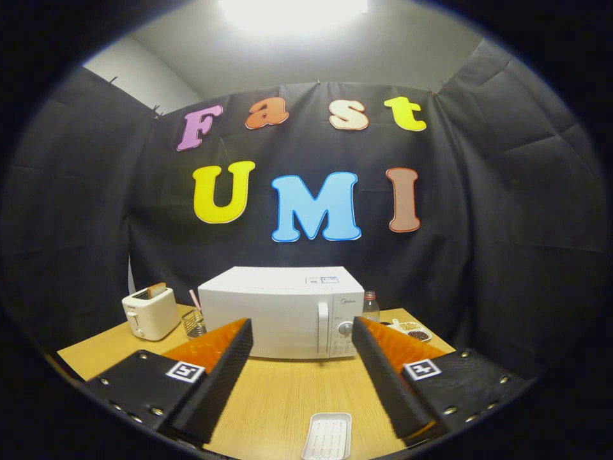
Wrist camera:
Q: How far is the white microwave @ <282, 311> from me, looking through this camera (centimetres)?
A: About 44.3 cm
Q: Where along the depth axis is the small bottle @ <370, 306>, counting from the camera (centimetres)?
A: About 47.7 cm
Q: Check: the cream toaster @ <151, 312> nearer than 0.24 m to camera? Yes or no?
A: No
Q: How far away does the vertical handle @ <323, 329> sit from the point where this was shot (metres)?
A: About 0.434 m
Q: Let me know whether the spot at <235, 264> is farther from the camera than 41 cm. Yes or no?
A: Yes
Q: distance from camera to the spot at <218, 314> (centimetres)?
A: About 44.4 cm
